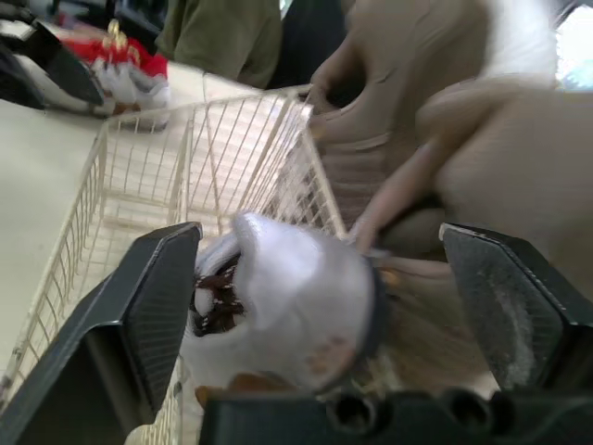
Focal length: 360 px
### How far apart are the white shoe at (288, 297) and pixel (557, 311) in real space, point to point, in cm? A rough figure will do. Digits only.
8

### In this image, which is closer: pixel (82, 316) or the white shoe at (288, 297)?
pixel (82, 316)

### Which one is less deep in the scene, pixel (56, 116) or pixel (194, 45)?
pixel (56, 116)

